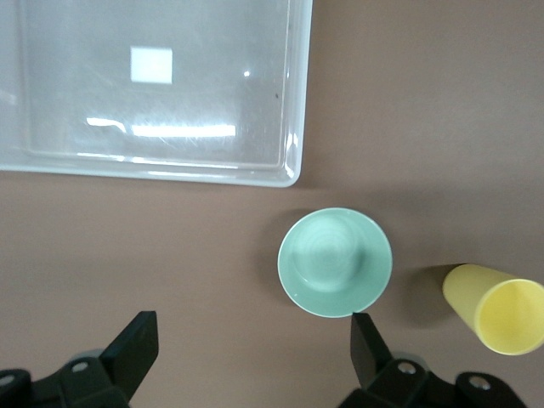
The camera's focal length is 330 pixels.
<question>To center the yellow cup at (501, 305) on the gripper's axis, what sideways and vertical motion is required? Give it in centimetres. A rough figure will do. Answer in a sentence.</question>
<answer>The in-plane displacement from the gripper axis to the yellow cup at (501, 305) amounts to 26 centimetres right and 6 centimetres down.</answer>
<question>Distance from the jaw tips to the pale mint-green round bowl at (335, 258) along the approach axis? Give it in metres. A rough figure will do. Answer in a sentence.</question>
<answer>Along where the gripper points, the separation between its tips and the pale mint-green round bowl at (335, 258) is 0.23 metres.</answer>
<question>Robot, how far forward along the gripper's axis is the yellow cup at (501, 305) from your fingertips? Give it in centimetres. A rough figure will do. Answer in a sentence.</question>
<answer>In the pointing direction, the distance still to close between the jaws and the yellow cup at (501, 305) is 19 centimetres.</answer>
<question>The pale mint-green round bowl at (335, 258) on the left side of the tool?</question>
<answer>No</answer>
